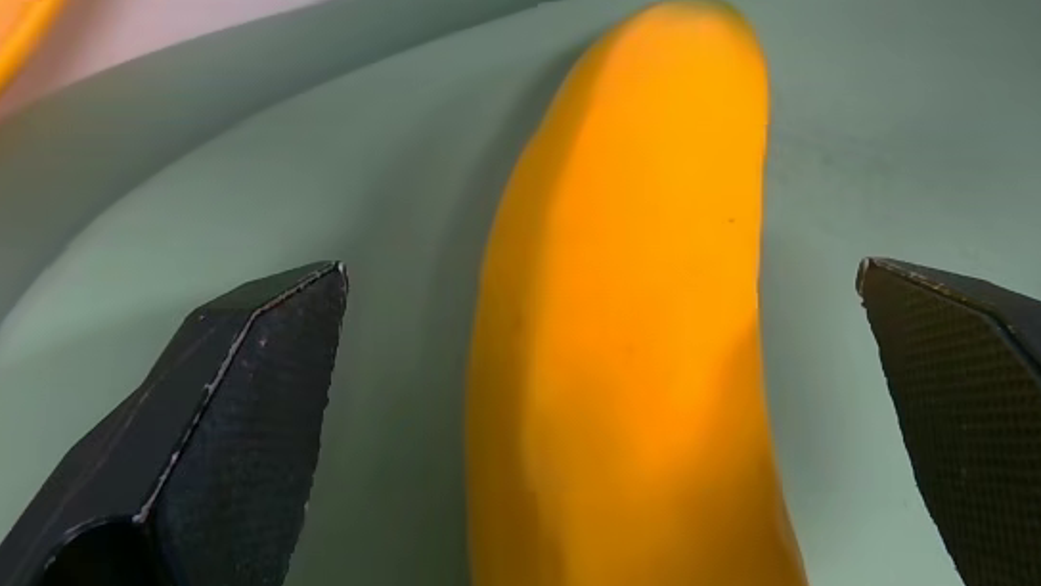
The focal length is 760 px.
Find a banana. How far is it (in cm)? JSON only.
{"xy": [636, 368], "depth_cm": 9.0}
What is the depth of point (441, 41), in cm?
15.0
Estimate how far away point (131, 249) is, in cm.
11.9
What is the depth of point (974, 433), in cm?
7.7
